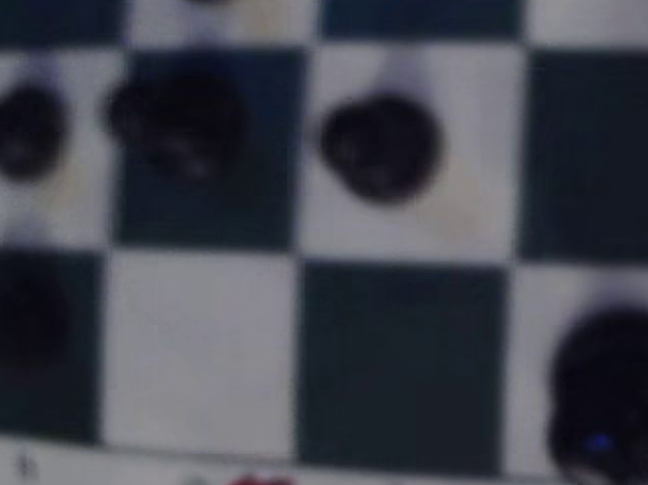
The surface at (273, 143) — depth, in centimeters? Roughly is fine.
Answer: ~22 cm
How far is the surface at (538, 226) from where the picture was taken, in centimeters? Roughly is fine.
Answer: ~20 cm
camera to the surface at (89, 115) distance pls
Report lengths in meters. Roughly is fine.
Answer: ~0.23 m
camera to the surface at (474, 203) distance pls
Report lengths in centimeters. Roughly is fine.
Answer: ~21 cm
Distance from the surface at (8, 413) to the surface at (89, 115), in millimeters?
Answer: ~60 mm
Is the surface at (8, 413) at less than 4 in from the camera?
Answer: No
